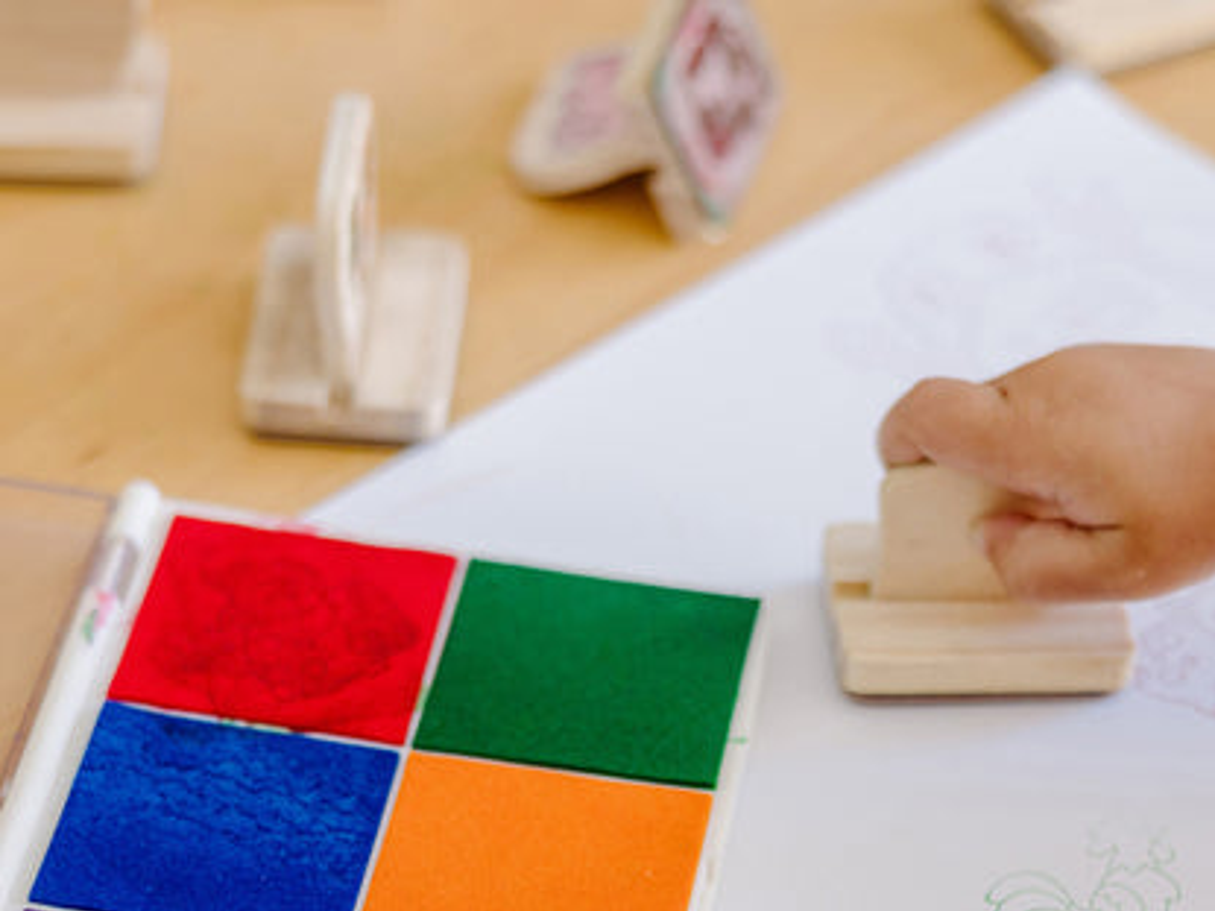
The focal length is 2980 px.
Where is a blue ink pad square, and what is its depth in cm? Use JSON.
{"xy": [218, 827], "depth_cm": 58.7}
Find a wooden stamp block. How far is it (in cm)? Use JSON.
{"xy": [355, 311], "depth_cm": 66.5}
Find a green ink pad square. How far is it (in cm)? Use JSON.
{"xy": [589, 675], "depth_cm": 61.7}
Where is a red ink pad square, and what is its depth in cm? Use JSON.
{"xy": [285, 631], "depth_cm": 61.9}
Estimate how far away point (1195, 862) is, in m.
0.608
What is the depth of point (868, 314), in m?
0.709
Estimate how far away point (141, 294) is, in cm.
69.8
